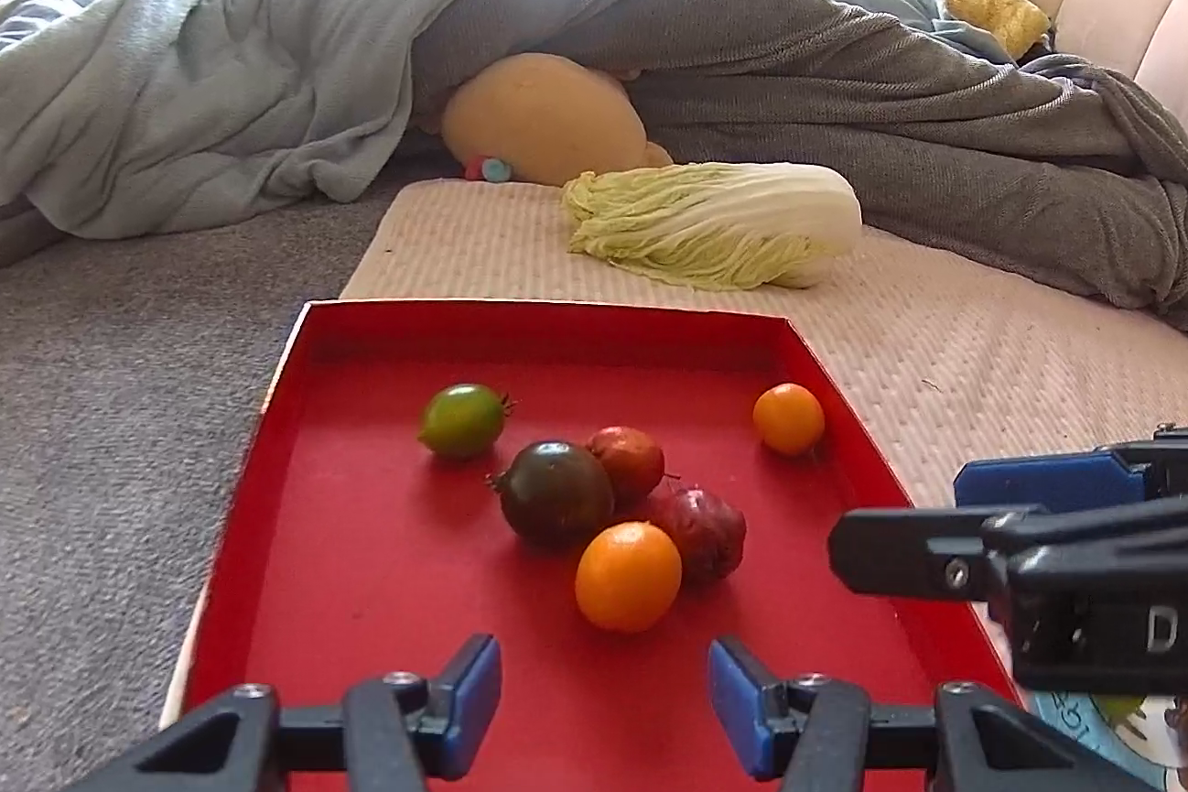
> Do you know how wide the small orange fruit @ (627, 584) is (cm)? Roughly is fine.
approx. 3 cm
> Calculate the distance from the small orange fruit @ (627, 584) to the light blue plate @ (1140, 758). I need it in cm. Roughly is fine.
approx. 23 cm
